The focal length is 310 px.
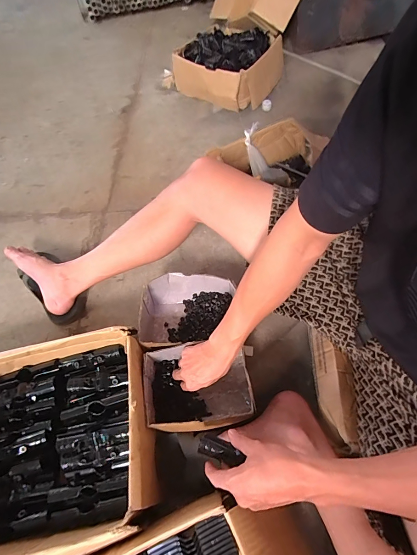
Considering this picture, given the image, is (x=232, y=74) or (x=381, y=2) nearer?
(x=232, y=74)

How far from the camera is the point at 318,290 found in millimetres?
496

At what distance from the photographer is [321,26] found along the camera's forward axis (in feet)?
4.12

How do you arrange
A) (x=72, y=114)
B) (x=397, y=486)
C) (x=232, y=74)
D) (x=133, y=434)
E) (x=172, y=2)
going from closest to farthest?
(x=397, y=486)
(x=133, y=434)
(x=232, y=74)
(x=72, y=114)
(x=172, y=2)

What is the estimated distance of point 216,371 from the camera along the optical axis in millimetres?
550

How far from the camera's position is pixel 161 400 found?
0.61m

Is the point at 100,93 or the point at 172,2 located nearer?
the point at 100,93

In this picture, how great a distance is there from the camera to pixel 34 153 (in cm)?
107.3

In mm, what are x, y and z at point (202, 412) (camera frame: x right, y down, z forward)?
(-11, 266, 615)

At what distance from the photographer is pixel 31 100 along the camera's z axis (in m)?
1.30

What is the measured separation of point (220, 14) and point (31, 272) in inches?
54.96

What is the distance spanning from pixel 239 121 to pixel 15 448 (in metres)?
1.14

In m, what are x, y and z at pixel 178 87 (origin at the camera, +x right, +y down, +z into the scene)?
(-0.116, -0.740, 1.215)

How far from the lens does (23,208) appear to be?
37.31 inches

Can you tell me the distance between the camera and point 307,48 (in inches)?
51.20

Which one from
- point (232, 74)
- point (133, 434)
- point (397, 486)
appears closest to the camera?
point (397, 486)

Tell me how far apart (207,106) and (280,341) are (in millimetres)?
933

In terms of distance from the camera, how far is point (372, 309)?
0.41 metres

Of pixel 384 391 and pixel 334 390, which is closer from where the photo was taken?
pixel 384 391

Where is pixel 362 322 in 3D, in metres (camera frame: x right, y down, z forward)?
(0.208, 0.061, 0.423)

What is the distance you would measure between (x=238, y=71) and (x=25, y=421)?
115.1 centimetres

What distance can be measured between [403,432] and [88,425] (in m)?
0.49

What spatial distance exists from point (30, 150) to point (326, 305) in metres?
1.12
